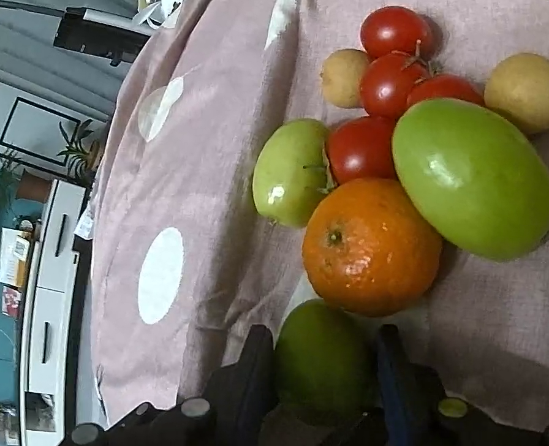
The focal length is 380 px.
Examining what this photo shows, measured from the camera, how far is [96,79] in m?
1.760

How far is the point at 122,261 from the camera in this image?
32.0cm

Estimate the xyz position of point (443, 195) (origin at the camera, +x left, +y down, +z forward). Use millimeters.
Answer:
(-39, -7, 82)

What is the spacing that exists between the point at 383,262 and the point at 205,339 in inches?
3.61

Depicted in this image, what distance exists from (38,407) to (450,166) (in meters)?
2.209

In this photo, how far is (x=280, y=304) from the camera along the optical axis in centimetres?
15.6

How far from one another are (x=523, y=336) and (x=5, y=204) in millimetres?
2323

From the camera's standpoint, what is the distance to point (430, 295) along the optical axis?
111 millimetres

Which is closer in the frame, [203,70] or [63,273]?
[203,70]

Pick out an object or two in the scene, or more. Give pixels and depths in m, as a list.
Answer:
- green fruit (471, 186): 0.077 m

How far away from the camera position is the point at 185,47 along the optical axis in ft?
1.187

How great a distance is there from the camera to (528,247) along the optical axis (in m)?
0.080

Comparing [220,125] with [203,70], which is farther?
[203,70]

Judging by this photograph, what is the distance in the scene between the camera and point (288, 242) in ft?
0.534

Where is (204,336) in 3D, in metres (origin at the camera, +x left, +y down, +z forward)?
(0.031, 0.048, 0.154)

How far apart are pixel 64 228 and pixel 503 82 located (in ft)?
6.931

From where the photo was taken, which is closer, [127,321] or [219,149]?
[219,149]

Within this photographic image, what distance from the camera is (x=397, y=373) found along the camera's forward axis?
3.33 inches
